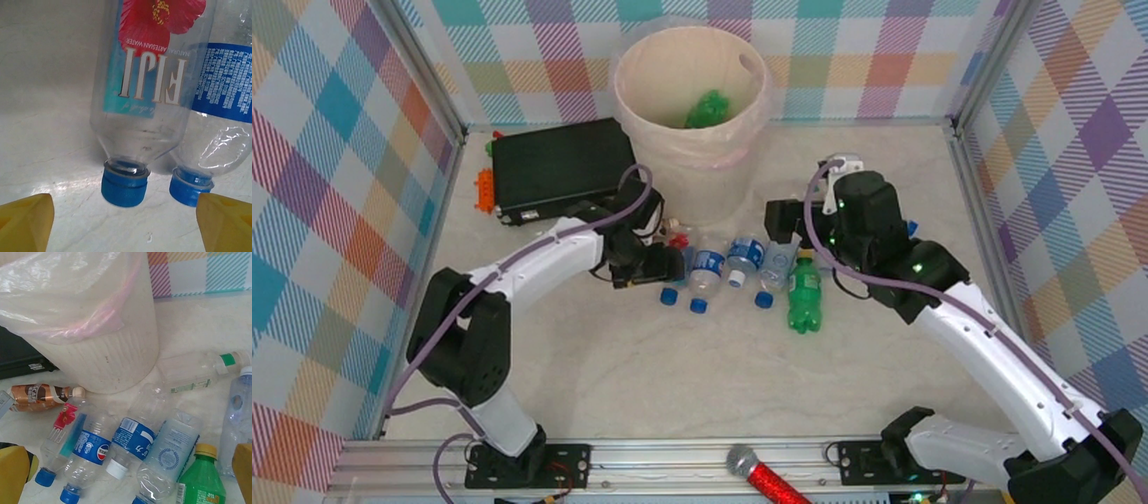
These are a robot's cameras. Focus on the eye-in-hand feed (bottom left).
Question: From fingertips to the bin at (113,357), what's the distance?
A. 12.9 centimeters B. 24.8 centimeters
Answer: B. 24.8 centimeters

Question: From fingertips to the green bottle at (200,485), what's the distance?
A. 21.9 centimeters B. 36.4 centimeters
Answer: A. 21.9 centimeters

